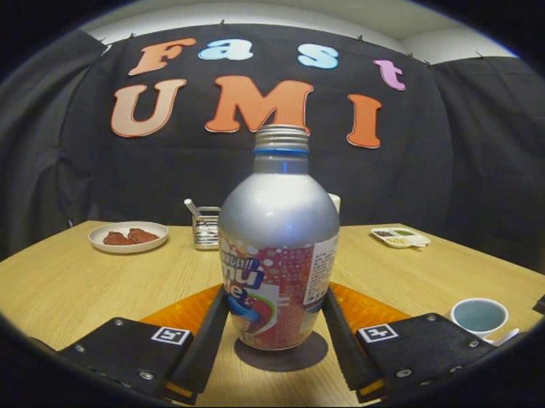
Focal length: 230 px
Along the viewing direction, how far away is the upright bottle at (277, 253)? 3.7in
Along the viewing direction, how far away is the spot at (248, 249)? 3.8in
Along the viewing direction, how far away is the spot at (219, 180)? 26.8in
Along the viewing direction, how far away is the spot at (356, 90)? 28.4in
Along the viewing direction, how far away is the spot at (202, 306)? 4.2in
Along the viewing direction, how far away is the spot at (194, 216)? 16.5in
